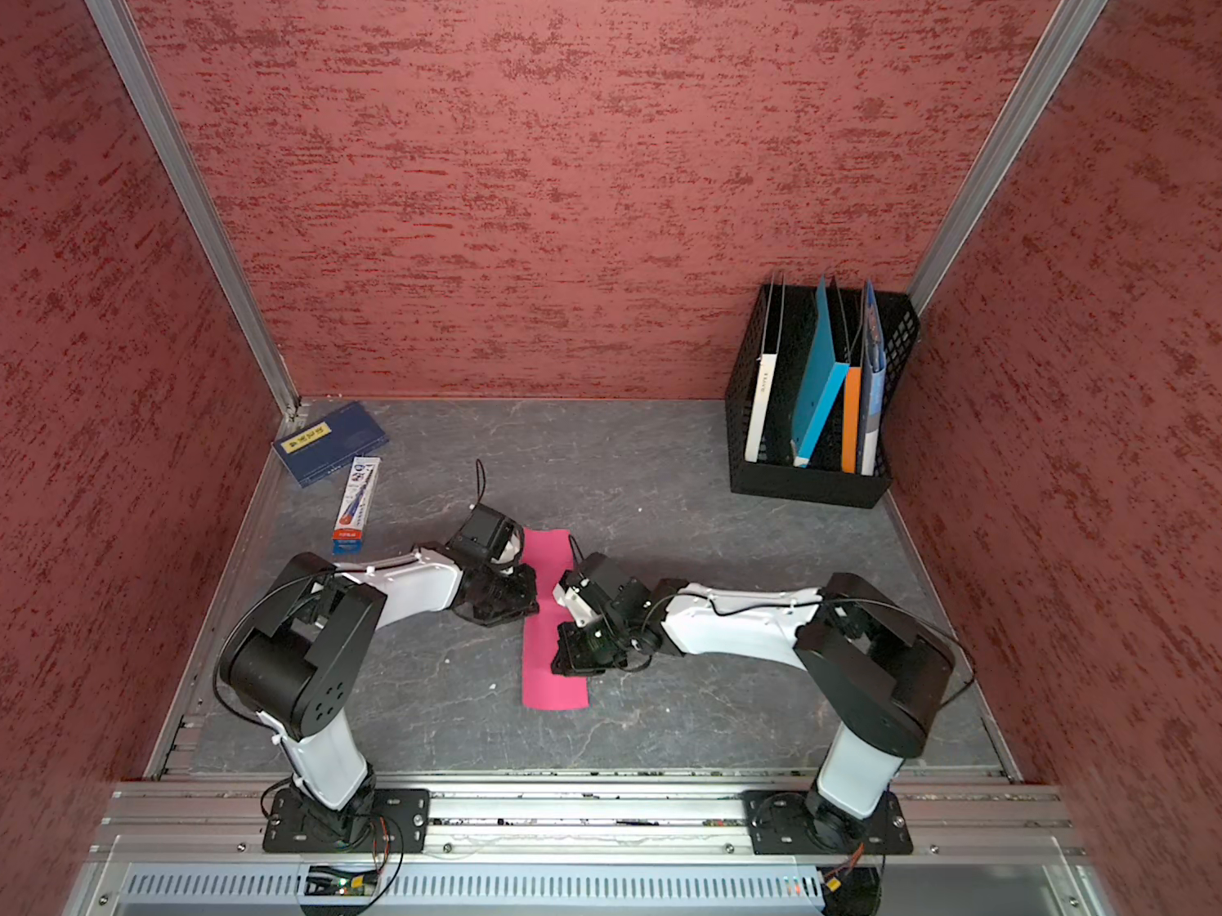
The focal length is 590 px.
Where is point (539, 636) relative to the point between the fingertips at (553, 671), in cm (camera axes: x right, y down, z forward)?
-2.1, -4.6, 1.6
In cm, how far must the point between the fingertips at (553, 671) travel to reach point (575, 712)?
6.3
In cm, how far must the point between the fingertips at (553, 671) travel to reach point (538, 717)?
6.7
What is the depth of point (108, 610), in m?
0.757
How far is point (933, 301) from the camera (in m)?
1.033
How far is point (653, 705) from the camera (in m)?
0.851
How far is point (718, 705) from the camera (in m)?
0.855
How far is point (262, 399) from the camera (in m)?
1.185
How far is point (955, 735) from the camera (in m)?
0.828
